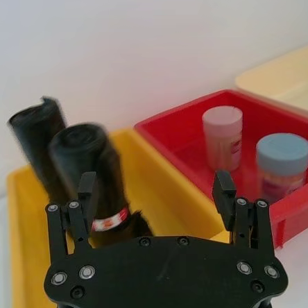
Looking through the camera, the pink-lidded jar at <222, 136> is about 31.6 centimetres away.
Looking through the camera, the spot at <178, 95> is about 50.6 centimetres away.
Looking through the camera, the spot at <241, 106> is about 40.7 centimetres away.
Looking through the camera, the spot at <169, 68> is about 47.5 centimetres away.
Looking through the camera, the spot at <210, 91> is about 53.8 centimetres away.
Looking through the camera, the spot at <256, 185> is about 33.6 centimetres away.
